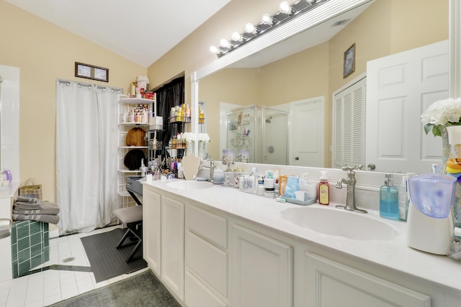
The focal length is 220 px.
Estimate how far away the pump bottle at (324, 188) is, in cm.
124.1
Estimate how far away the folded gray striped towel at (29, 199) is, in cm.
223.2
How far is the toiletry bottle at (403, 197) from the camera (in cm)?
95.9
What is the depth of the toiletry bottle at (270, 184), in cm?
143.7
